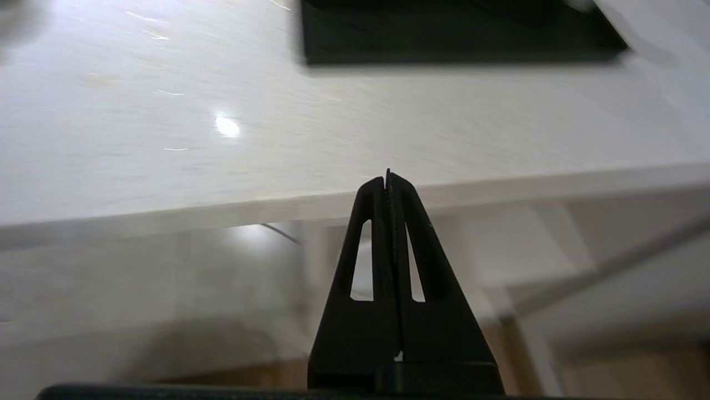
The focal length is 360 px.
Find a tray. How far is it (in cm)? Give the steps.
Location: (460, 38)
Edges: (302, 33), (618, 33)
Size in pixels = 618 - 302 = 316 px
Real size ~ 35.5 cm
Depth = focal length * real size / size in pixels = 360 * 35.5 / 316 = 40.4 cm
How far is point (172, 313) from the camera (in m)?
0.964
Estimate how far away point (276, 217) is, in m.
0.276
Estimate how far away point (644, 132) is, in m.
0.347
